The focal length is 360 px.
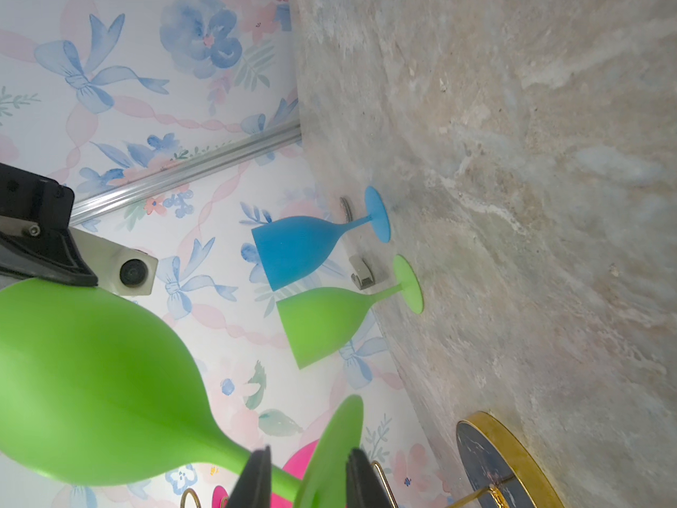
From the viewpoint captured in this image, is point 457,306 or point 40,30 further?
point 40,30

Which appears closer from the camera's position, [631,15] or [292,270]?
[631,15]

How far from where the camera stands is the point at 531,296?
0.251m

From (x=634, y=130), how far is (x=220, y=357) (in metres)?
0.731

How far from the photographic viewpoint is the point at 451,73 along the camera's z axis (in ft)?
0.825

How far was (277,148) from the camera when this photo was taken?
90.4 centimetres

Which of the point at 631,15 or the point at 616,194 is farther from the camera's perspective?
the point at 616,194

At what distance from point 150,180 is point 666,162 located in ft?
2.984

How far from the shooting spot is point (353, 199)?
59.0cm

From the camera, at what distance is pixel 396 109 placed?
343 millimetres

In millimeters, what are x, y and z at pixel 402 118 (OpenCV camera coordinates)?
(57, -115, 338)

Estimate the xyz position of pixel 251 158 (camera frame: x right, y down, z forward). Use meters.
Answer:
(-0.222, -0.223, 0.893)

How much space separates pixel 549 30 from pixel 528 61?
17 mm

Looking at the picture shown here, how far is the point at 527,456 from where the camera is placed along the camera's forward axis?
0.324 metres

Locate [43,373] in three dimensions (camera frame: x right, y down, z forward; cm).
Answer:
(-11.6, 4.3, 13.0)

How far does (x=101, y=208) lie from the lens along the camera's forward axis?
82.2cm

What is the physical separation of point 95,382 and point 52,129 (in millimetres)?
719

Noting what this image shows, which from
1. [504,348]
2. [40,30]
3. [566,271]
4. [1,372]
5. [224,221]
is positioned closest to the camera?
[1,372]

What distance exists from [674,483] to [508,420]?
0.151m

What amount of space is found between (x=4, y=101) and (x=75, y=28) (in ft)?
0.585

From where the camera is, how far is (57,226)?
217mm

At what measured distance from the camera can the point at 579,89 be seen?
0.564 feet

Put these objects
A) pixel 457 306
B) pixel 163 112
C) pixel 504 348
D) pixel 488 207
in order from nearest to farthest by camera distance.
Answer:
1. pixel 488 207
2. pixel 504 348
3. pixel 457 306
4. pixel 163 112
